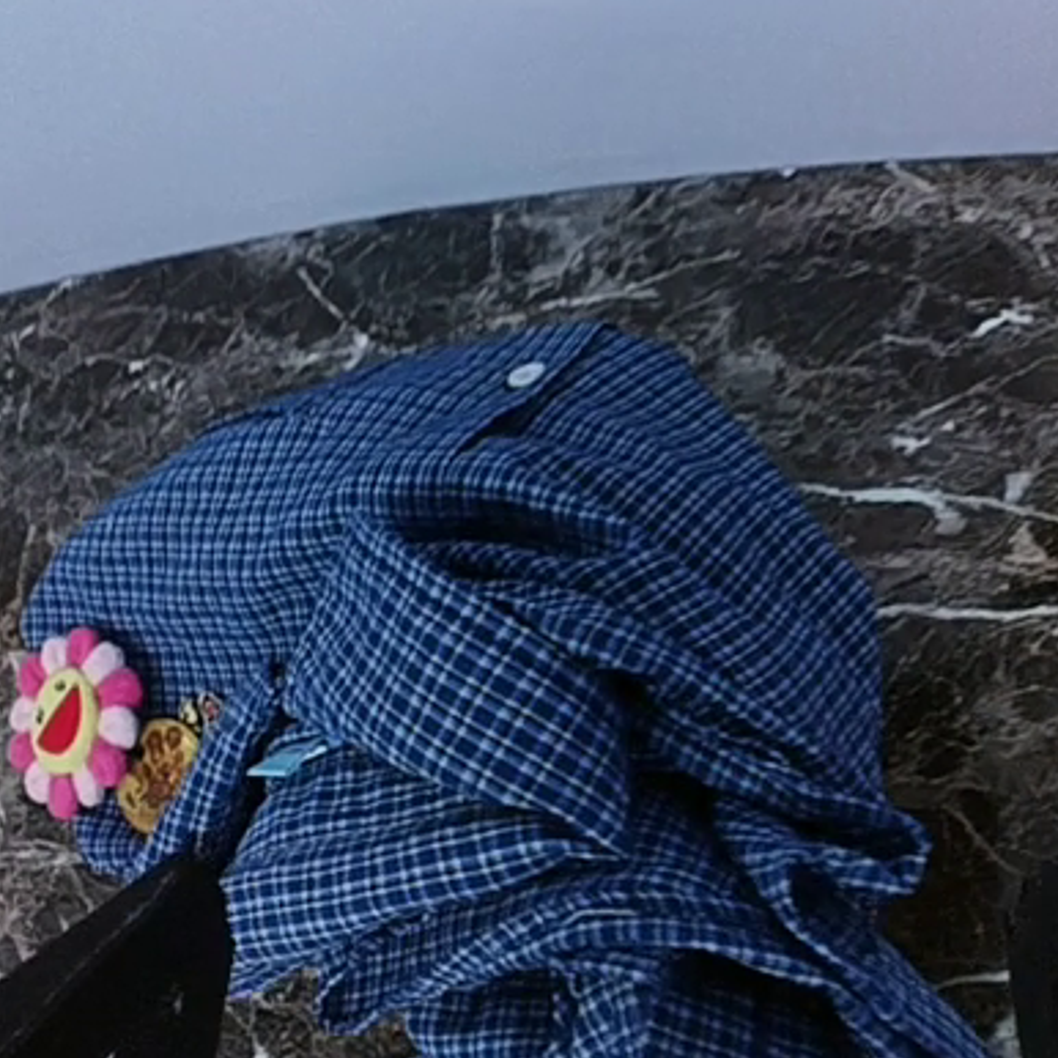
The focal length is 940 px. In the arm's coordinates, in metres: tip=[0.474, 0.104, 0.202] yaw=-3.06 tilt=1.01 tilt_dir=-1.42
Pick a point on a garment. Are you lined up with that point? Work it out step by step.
Garment: at (596, 840)
Spot straight below the gripper: (672, 943)
Offset right in the image ~ -0.015 m
Offset up in the image ~ 0.022 m
Image right, in the arm's axes = (cos(yaw), sin(yaw)) = (cos(-3.06), sin(-3.06)) = (-0.997, -0.082)
Image up, in the arm's axes = (-sin(yaw), cos(yaw)) = (0.082, -0.997)
Move = offset right * image right + offset up * image up = -0.015 * (-0.997, -0.082) + 0.022 * (0.082, -0.997) = (0.017, -0.021) m
Goal = tip + move = (0.474, 0.104) + (0.017, -0.021) = (0.491, 0.083) m
Distance to move = sqrt(0.017**2 + (-0.021)**2) = 0.027 m
Lined up (within 0.02 m)? 0.027 >= 0.02, so no
